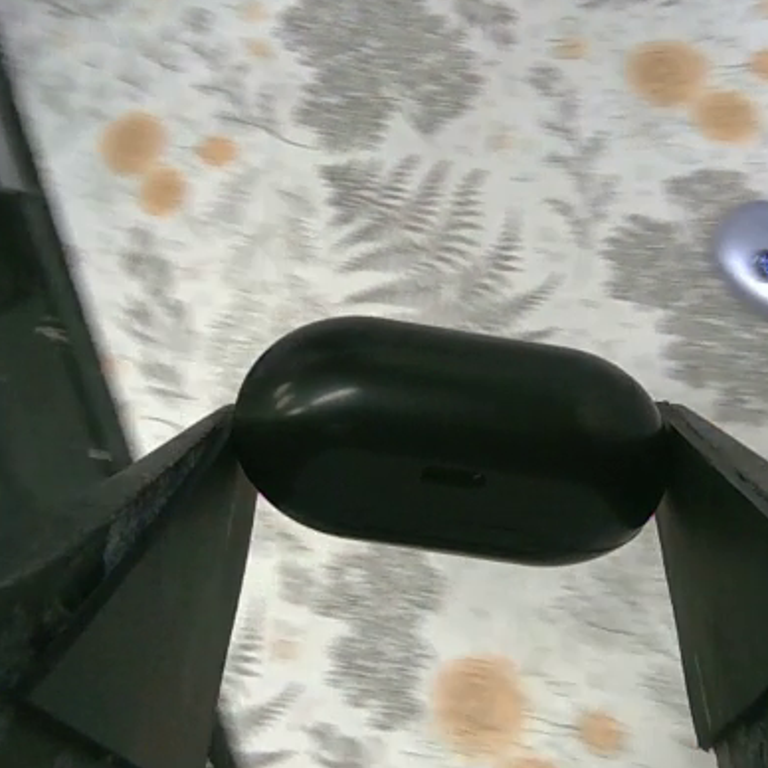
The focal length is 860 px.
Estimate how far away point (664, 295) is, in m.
0.416
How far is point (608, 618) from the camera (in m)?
0.376
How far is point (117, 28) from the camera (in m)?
0.524
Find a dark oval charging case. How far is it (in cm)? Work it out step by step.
Location: (428, 438)
Opposite edges: (236, 409), (663, 472)
Size in pixels = √((663 − 236)² + (472 − 409)²) = 432 px
Actual size ≈ 6.3 cm
Distance from the camera = focal length × actual size / size in pixels = 860 × 6.3 / 432 = 12.5 cm
